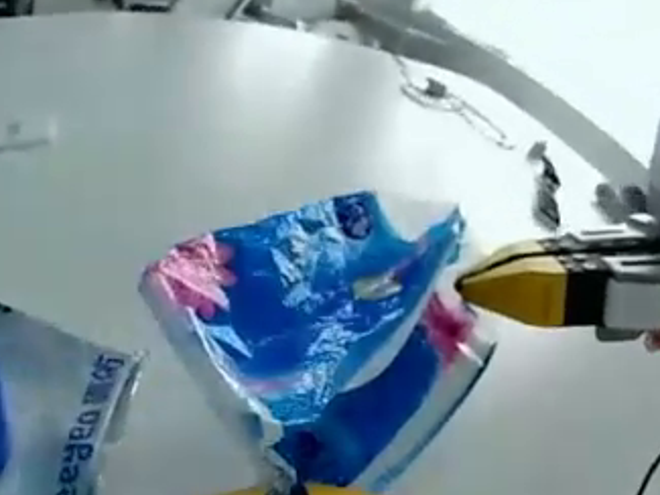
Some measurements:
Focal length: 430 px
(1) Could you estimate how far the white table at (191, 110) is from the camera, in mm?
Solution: 441mm
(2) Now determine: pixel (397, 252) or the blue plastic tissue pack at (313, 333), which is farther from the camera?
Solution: pixel (397, 252)
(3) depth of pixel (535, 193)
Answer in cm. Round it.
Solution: 69cm
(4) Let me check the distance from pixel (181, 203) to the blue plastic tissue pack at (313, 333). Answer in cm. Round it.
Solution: 21cm
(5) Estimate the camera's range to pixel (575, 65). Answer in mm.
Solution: 1799mm
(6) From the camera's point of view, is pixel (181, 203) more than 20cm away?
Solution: yes
